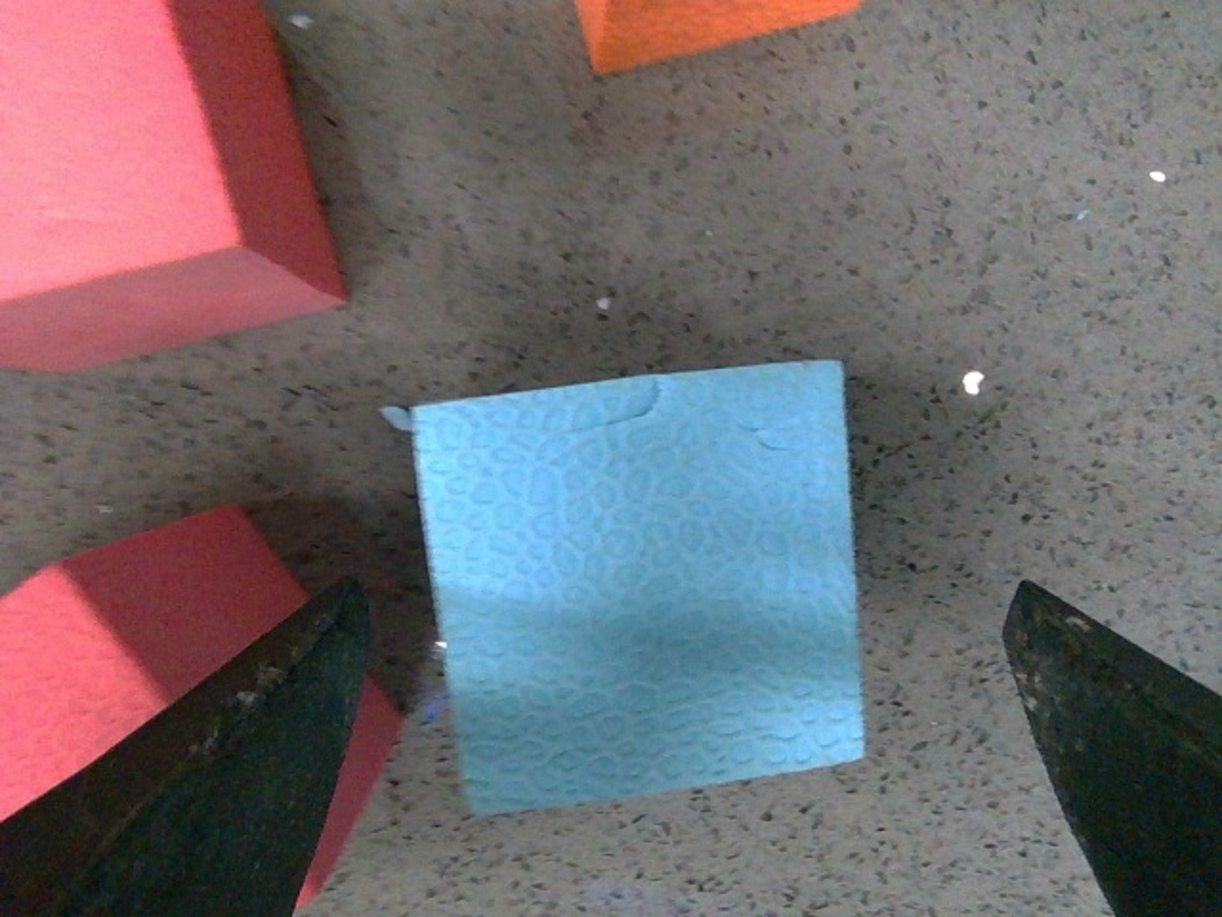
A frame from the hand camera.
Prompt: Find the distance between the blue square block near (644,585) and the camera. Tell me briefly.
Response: It's 10.2 centimetres away.

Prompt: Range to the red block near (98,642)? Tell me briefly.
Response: It's about 9.9 centimetres away.

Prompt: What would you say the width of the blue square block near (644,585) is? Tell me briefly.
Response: About 5.7 centimetres across.

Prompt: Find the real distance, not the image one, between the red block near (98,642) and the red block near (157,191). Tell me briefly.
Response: Best guess: 5.9 centimetres.

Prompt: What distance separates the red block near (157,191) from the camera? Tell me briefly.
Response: The red block near (157,191) sits about 9.5 centimetres away.

